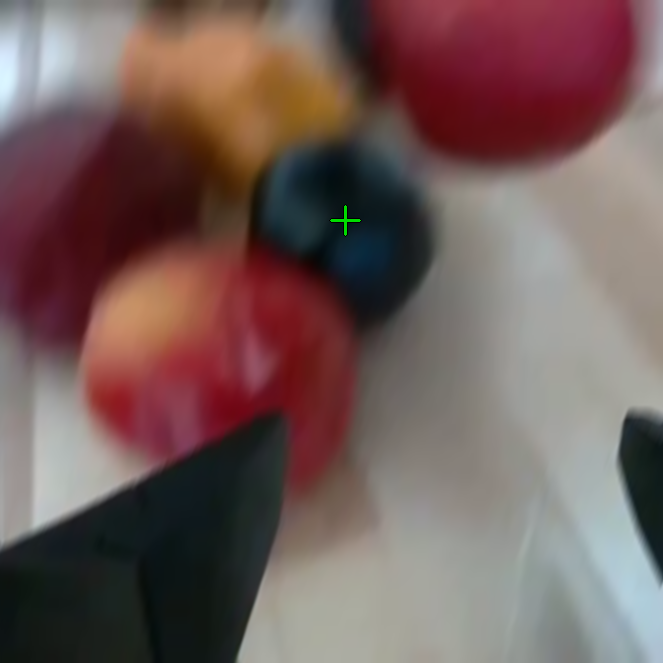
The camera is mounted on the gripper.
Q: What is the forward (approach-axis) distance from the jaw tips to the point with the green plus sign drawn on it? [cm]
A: About 6.0cm
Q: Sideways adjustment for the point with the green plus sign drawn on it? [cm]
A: 2.5cm to the left
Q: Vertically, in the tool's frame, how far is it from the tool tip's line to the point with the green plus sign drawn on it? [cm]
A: 2.9cm up
